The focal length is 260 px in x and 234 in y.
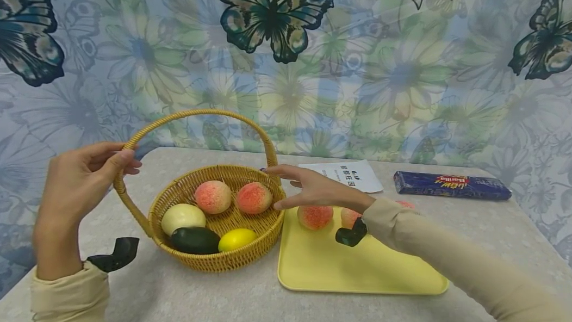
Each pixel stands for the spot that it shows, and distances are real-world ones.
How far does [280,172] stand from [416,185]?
14.86 inches

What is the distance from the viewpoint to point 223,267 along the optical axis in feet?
1.493

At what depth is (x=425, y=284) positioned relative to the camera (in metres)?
0.428

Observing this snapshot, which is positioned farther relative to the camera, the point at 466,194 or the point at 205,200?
the point at 466,194

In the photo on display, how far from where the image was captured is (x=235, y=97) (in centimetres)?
67.1

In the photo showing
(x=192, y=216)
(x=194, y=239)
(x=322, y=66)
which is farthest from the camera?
(x=322, y=66)

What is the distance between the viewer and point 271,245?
1.669 ft

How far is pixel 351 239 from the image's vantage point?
1.261 ft

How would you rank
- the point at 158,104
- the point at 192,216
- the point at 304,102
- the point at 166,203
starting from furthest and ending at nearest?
the point at 158,104
the point at 304,102
the point at 166,203
the point at 192,216

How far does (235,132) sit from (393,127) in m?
0.432

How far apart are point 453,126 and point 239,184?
22.20 inches

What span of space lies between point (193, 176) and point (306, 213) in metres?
0.264

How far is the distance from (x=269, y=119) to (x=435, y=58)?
423 mm

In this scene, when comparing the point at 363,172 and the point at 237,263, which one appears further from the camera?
the point at 363,172

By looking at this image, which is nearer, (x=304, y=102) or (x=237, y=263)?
(x=237, y=263)

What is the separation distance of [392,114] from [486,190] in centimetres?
30.7

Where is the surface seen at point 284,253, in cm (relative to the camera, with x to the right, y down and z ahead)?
(-0.3, 19.8, 50.0)

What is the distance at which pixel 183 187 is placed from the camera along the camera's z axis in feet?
1.902

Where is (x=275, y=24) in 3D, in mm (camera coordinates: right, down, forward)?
(-21, -310, 541)

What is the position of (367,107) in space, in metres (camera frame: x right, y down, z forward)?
(0.201, -0.147, 0.634)

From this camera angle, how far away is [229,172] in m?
0.603

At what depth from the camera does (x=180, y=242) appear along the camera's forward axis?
1.442 ft

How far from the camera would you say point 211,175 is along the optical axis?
598mm
